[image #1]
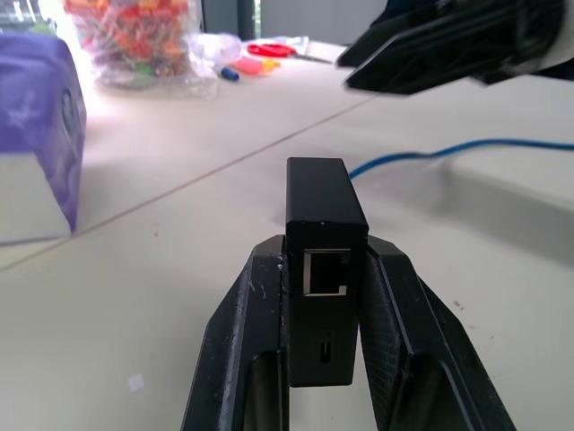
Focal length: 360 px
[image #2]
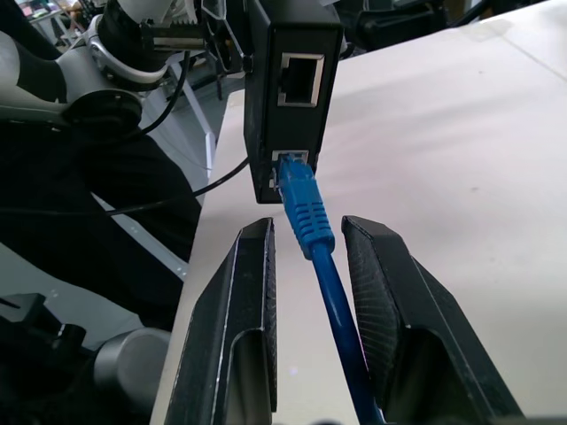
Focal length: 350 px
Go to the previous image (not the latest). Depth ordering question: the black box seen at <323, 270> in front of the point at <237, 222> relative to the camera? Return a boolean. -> True
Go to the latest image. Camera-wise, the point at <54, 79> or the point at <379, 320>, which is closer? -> Between the point at <54, 79> and the point at <379, 320>, the one that comes first in depth is the point at <379, 320>.
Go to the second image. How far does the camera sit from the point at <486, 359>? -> The picture puts the point at <486, 359> at a depth of 5.8 cm.
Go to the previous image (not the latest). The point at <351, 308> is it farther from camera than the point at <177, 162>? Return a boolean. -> False
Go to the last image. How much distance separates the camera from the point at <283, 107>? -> The camera depth at the point at <283, 107> is 11.6 cm.
